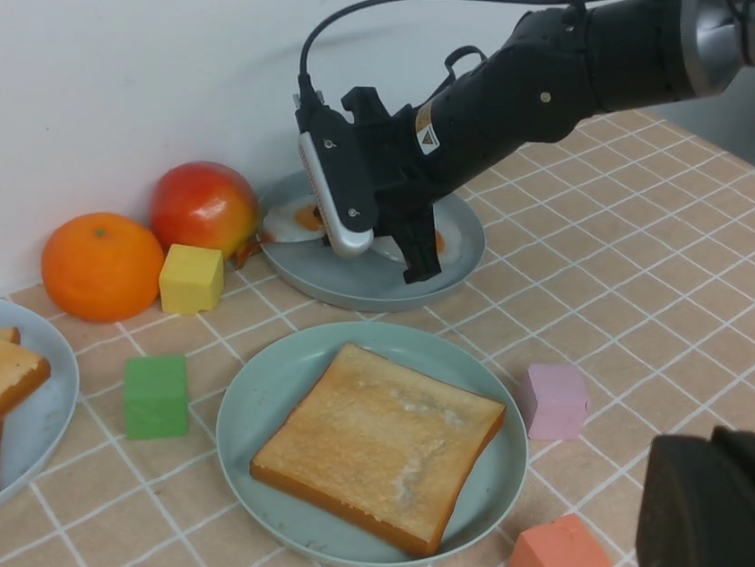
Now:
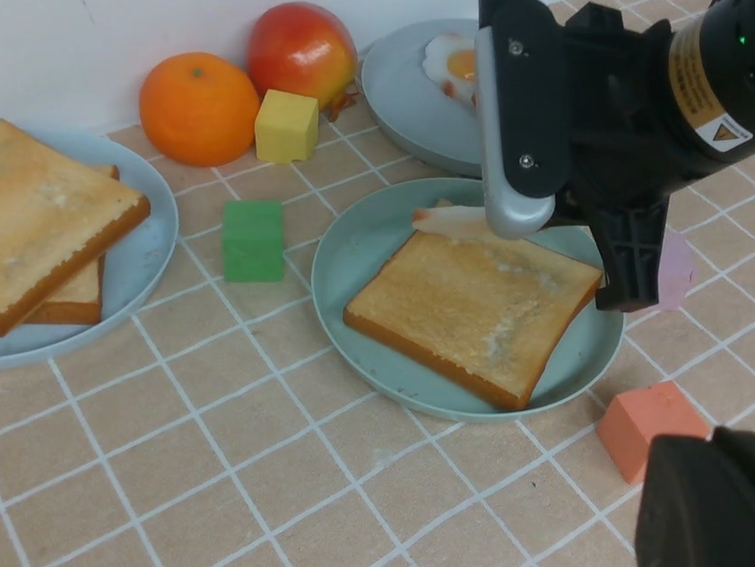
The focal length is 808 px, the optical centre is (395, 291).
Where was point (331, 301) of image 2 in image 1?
[236, 454]
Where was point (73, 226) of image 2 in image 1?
out of view
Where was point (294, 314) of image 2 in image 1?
[199, 469]
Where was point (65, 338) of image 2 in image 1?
out of view
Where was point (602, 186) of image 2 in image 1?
moved
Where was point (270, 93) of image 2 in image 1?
[174, 248]
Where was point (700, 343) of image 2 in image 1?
[601, 470]
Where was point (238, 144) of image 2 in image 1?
[143, 299]
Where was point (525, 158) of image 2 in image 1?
moved
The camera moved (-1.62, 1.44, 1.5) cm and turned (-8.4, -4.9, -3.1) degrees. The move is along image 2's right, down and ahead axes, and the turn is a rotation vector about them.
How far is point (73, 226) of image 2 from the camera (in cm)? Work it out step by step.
In image 1: out of view, so can't triangulate
Depth ≈ 45.7 cm
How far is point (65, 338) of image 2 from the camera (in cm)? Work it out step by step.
In image 1: out of view, so can't triangulate
Depth ≈ 44.8 cm
